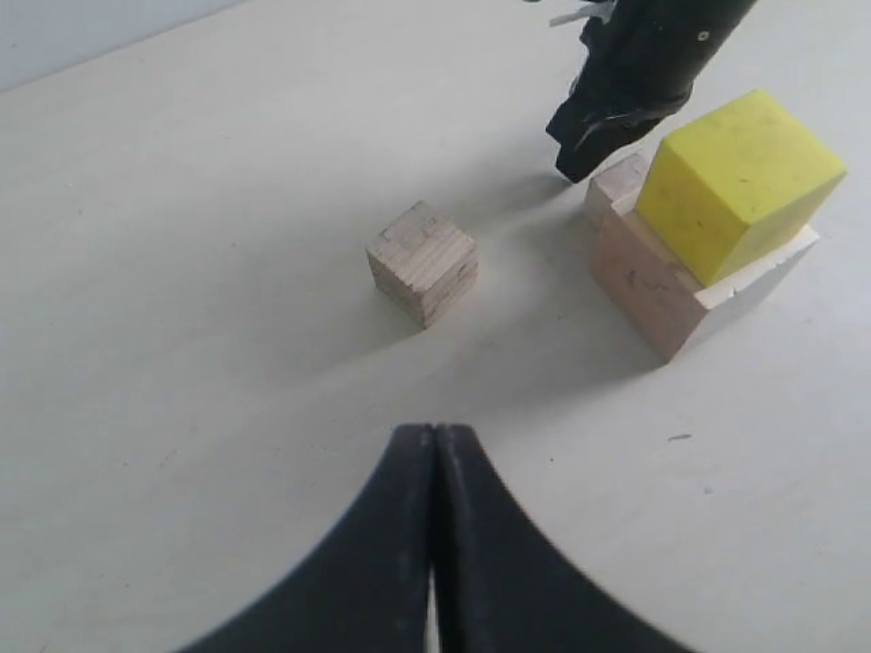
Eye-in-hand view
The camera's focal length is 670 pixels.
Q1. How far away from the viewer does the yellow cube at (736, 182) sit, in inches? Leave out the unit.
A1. 12.1

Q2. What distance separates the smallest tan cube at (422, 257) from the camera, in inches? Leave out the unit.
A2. 15.9

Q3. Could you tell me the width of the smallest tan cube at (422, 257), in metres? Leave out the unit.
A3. 0.064

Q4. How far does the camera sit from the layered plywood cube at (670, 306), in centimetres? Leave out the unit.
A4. 37.7

